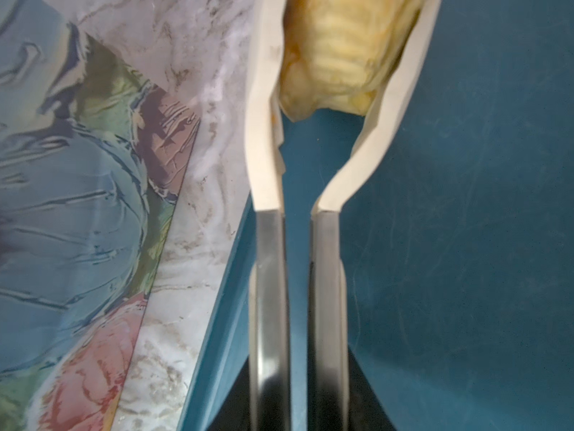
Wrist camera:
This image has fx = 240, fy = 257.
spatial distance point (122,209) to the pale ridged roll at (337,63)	114 mm
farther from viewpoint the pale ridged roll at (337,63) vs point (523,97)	Point (523,97)
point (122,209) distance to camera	122 mm
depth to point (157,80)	172 mm
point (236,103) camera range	154 mm
